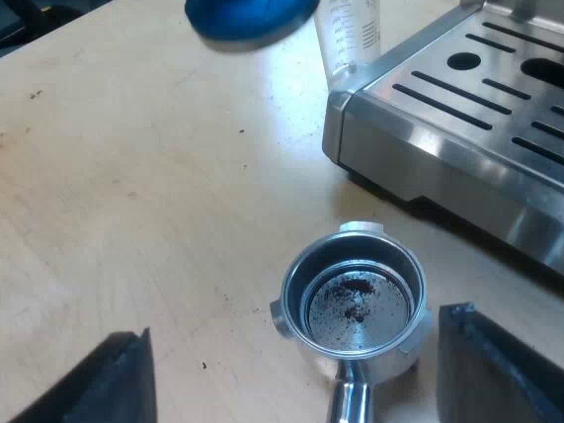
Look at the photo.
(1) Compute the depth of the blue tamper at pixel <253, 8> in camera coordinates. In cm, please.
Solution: about 20.9 cm
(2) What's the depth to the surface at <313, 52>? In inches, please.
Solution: about 19.6 in
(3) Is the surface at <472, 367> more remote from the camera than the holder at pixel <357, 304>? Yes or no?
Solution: no
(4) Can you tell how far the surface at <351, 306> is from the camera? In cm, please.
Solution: about 26.1 cm
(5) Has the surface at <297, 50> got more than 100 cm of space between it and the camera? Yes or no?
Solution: no
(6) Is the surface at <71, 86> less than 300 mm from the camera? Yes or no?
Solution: no
